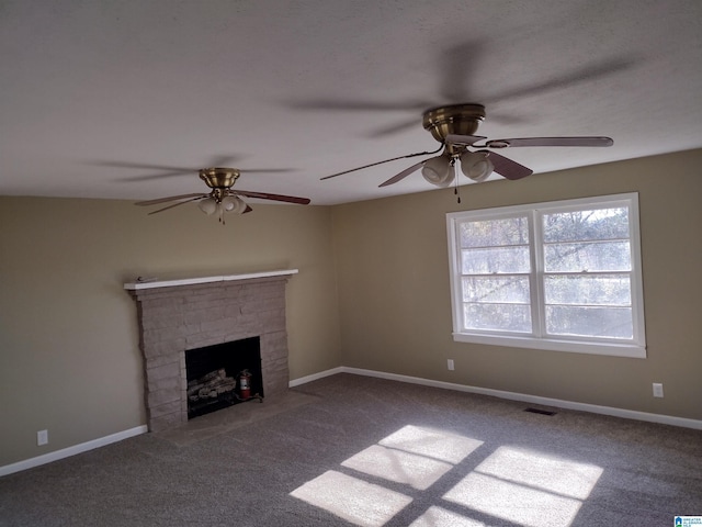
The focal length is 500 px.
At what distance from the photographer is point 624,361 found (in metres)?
4.50

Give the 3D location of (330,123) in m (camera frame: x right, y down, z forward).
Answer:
(-0.10, -0.71, 2.53)

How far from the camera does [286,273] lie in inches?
240

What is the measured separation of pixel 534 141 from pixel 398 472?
262 cm

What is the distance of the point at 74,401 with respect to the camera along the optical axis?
451 centimetres

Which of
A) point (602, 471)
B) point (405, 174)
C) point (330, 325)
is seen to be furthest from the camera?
point (330, 325)

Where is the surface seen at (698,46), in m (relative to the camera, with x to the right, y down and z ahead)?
(1.24, -0.77, 1.77)

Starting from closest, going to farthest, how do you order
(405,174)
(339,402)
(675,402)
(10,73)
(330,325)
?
(10,73) → (405,174) → (675,402) → (339,402) → (330,325)

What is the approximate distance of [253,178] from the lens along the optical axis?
159 inches

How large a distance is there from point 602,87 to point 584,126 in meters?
0.75

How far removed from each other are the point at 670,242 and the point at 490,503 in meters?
2.70

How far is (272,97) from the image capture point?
2061 mm

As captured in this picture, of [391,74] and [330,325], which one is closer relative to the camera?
[391,74]

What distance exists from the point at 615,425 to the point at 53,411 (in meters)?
4.95

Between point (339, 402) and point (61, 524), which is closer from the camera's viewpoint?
point (61, 524)

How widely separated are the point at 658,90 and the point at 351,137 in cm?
153

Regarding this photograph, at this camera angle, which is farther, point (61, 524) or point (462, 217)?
point (462, 217)

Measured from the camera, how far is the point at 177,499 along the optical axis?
3.49 metres

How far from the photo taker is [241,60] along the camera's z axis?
5.45 ft

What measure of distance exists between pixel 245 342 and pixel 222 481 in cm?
244

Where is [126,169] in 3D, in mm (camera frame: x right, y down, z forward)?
(-1517, -634, 3355)

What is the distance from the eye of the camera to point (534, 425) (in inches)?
176

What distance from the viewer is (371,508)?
3.21m
